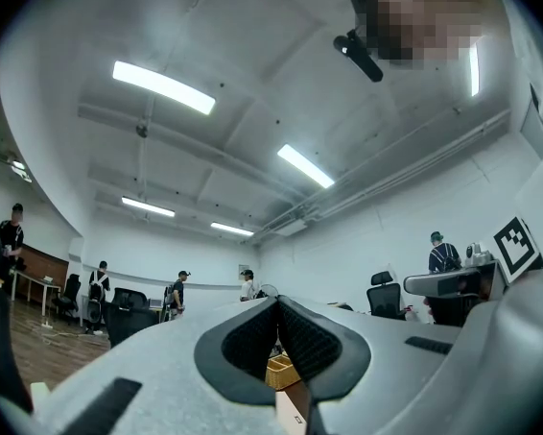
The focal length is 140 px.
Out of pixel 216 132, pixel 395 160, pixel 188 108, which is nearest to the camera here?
pixel 188 108

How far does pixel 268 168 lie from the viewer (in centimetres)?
314.3

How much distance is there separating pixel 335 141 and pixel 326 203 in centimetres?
159.7

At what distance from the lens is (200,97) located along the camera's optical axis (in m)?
1.147

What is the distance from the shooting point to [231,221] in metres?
4.060

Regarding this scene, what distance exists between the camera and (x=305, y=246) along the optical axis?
4042 mm

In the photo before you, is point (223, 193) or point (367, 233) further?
point (223, 193)

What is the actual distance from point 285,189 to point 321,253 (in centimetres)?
190.3

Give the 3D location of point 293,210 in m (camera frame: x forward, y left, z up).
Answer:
(3.700, -0.555, 0.175)

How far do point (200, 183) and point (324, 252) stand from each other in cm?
349.0

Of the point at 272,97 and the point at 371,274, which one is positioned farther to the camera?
the point at 371,274

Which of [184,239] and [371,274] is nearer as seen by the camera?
[371,274]

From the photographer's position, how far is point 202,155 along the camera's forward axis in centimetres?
239.6

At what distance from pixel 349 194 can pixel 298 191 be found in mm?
1304

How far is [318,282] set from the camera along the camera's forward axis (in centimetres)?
338.6

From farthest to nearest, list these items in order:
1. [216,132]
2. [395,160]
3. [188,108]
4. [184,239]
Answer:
[184,239] → [395,160] → [216,132] → [188,108]

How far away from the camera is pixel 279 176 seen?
3.365m

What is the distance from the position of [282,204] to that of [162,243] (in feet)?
12.083

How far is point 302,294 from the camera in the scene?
11.884ft

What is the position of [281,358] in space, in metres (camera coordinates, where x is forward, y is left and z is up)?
(0.507, -0.045, -0.659)

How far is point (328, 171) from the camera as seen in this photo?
3.324m

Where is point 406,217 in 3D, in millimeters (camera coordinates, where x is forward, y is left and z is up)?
(2280, -2690, 33)

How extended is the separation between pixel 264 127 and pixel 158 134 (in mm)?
1831
